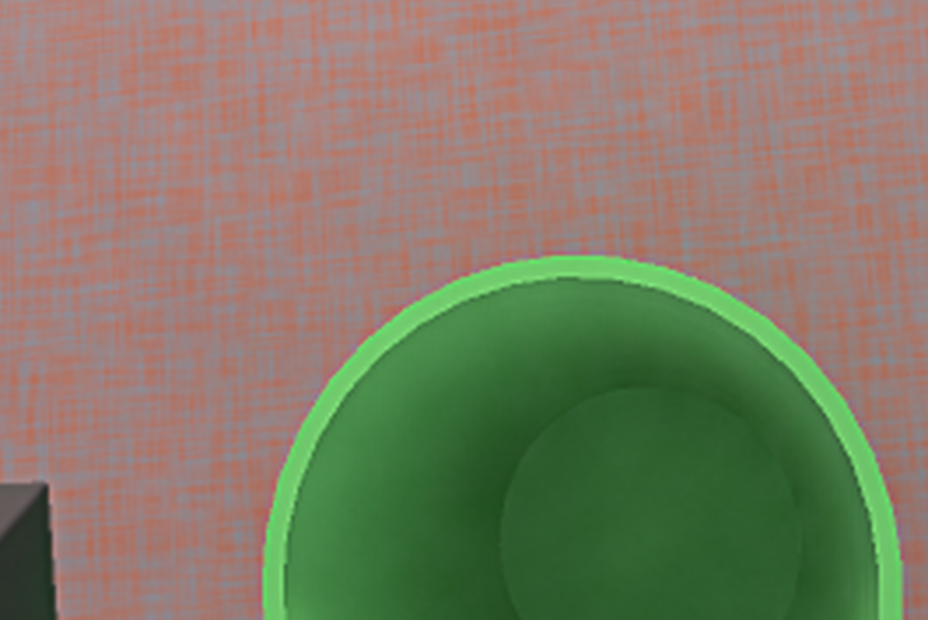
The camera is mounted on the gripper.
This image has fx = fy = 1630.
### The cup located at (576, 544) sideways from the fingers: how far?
1.2 centimetres to the left to line up with the cup located at (576, 544).

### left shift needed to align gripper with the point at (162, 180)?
Yes.

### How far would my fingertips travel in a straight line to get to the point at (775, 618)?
The fingertips are 17.1 centimetres from the point at (775, 618).

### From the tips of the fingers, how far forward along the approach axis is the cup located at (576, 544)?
It's 16.2 centimetres.

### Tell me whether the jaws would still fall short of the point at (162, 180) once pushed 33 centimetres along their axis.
No.

